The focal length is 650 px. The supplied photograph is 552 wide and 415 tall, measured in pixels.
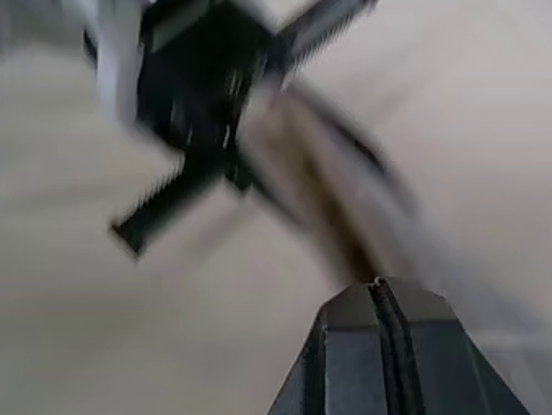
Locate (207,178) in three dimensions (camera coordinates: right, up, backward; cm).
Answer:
(-2.3, 1.0, -22.4)

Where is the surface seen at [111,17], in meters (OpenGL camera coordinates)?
(-0.043, 0.050, -0.180)

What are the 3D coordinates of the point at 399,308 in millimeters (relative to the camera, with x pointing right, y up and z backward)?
(15, -12, -76)

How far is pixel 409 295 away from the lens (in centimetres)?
8.1

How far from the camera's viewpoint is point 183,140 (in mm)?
219

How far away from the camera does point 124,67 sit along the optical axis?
0.200 metres

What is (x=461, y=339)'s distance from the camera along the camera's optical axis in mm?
70

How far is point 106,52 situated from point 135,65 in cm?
1.1

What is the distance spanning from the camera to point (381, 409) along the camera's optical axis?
0.063 metres

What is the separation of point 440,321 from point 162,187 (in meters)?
0.163

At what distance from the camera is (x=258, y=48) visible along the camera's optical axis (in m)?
0.196

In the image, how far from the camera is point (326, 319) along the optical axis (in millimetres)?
76

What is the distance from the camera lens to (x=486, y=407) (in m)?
0.062

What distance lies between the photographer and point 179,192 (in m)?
0.223

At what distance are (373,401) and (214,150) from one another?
0.158 m
